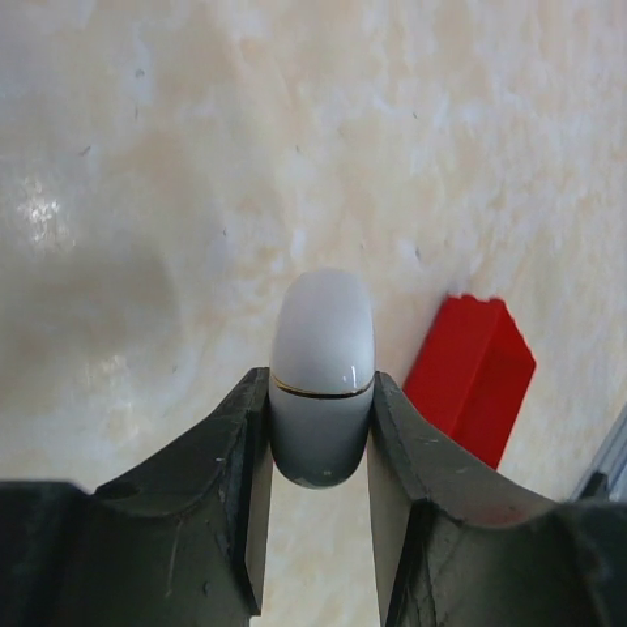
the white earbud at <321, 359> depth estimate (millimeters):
110
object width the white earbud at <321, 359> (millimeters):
21
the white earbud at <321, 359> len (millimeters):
47
